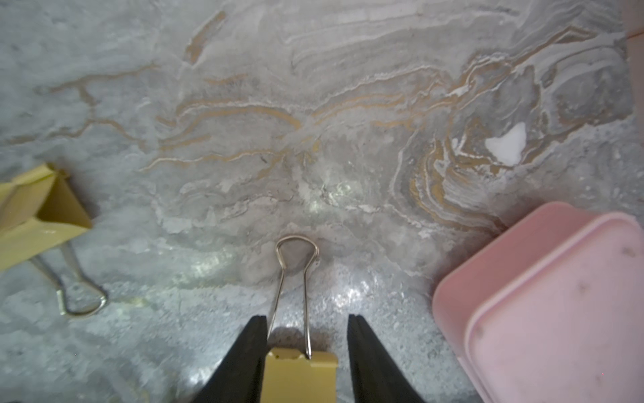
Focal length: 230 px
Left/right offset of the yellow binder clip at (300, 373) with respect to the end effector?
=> Left by 0.5 cm.
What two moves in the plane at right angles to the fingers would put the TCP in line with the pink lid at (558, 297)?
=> Right by 10.5 cm / up by 1.1 cm.
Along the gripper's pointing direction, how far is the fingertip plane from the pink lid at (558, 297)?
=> 0.6 cm.
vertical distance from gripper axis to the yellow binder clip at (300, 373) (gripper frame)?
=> Down by 3.2 cm.
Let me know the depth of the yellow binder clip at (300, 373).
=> 10.9 cm.
